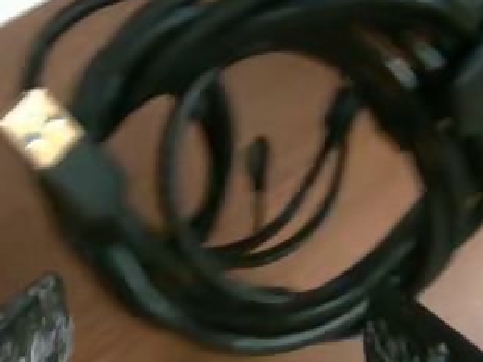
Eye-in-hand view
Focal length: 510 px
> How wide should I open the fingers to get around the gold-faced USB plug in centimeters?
1.3 cm.
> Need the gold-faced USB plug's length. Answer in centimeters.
3.0 cm.
